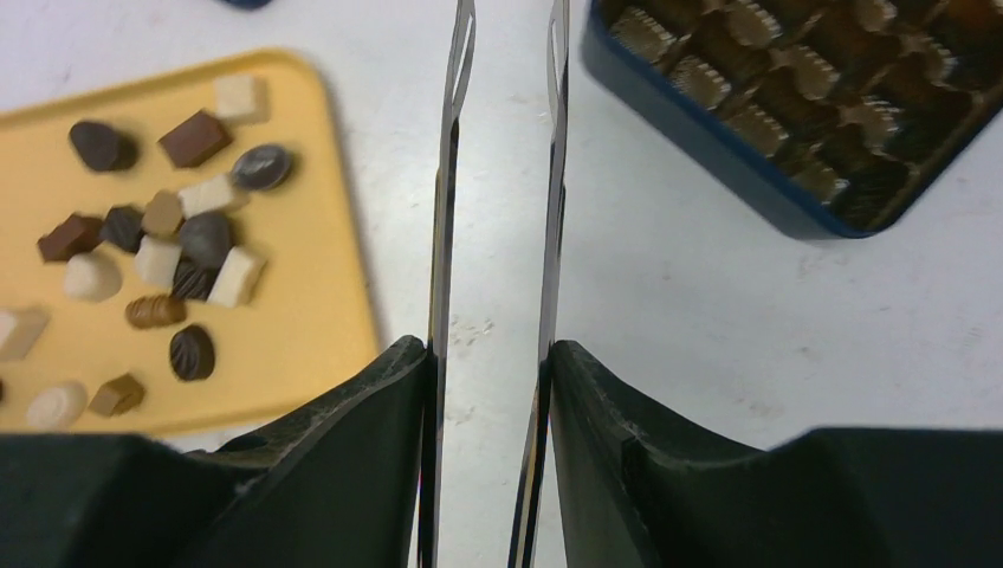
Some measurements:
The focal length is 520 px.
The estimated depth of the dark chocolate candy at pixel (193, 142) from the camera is 30.4 centimeters.
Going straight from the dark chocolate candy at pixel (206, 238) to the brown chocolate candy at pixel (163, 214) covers 3.5 centimeters.
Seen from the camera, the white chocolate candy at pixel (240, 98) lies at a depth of 30.0 centimeters.
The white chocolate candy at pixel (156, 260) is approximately 2.5 centimeters in width.
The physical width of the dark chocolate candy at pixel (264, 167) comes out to 3.2 centimeters.
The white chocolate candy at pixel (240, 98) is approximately 2.7 centimeters in width.
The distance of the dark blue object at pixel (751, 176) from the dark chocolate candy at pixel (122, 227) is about 36.9 centimeters.
